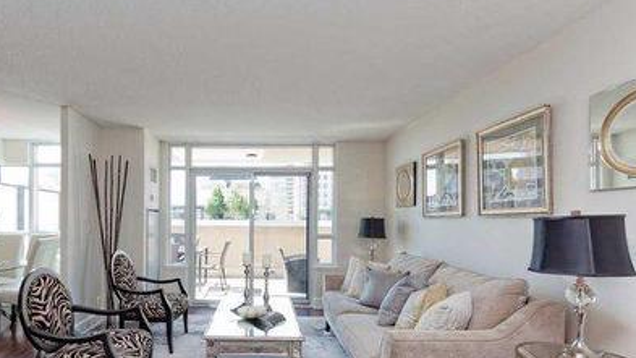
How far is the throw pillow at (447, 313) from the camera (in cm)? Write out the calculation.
Opposite edges: (421, 315), (472, 315)
True size: about 32.7 cm
Size in pixels = 472 - 421 = 51 px
Focal length: about 420 px
Distance = focal length * true size / size in pixels = 420 * 32.7 / 51 = 269.3 cm
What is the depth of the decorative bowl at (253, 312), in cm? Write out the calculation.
Opposite edges: (235, 313), (267, 309)
True size: about 27.1 cm
Size in pixels = sqrt((267 - 235)^2 + (313 - 309)^2) = 32 px
Distance = focal length * true size / size in pixels = 420 * 27.1 / 32 = 355.7 cm
